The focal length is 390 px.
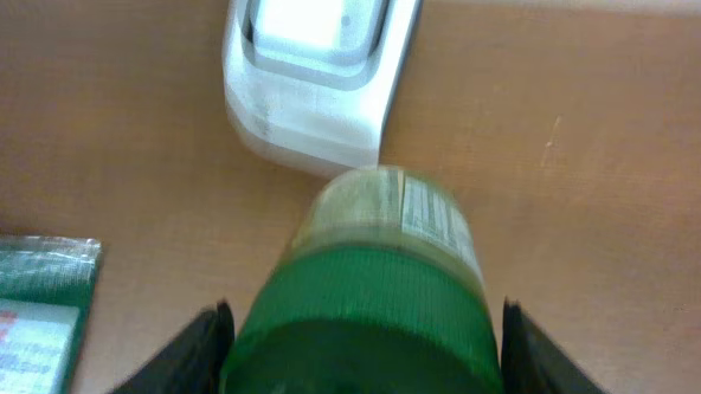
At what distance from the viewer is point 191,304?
9.59 inches

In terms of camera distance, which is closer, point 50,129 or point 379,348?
point 379,348

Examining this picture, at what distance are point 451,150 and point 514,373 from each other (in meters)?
0.170

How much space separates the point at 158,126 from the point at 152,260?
92mm

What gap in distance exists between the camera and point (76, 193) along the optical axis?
0.879ft

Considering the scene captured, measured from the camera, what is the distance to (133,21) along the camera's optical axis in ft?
0.927

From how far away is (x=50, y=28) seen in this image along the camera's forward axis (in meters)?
0.293

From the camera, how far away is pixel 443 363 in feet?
0.233

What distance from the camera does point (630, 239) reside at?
21.1 cm

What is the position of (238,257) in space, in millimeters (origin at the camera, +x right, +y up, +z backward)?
(-70, -38, -243)

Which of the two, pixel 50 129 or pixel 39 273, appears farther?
pixel 50 129

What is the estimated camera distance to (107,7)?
28.8cm

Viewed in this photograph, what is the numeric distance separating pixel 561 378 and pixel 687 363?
0.204 metres

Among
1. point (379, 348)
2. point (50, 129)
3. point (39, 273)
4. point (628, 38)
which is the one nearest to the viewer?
point (379, 348)

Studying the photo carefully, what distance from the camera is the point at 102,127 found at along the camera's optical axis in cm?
27.3

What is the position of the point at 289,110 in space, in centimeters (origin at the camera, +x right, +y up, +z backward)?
(-3.4, 4.8, -21.3)

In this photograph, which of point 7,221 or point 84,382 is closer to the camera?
point 84,382

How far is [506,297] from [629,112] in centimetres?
13.0

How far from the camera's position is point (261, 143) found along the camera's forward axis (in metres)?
0.253

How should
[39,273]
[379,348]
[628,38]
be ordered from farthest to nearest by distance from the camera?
[39,273], [628,38], [379,348]

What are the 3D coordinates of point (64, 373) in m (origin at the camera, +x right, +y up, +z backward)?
(-0.180, -0.111, -0.244)

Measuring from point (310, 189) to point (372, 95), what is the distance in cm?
8.0

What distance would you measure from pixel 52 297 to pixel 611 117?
367 millimetres
